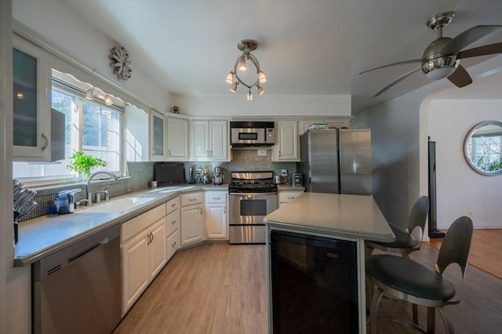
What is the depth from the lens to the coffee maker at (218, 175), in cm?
368.0
